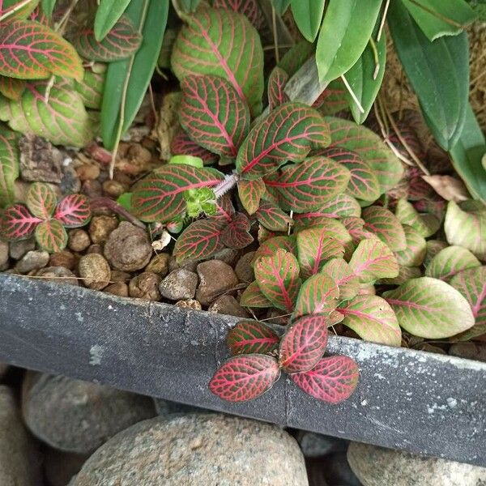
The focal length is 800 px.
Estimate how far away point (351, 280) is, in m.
0.639
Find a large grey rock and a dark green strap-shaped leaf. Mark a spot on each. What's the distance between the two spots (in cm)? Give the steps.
Large grey rock: pixel (78, 411), depth ≈ 75.4 cm
Dark green strap-shaped leaf: pixel (366, 78), depth ≈ 66.7 cm
Offset in the image plane ≈ 39.3 cm
Depth offset = 75.4 − 66.7 = 8.7 cm
Straight-line distance = √(offset in the image plane² + depth offset²) = √(39.3² + 8.7²) = 40.3 cm
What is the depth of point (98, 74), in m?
0.726
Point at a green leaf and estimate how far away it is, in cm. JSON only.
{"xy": [222, 52], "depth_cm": 70.8}
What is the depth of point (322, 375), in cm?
60.8
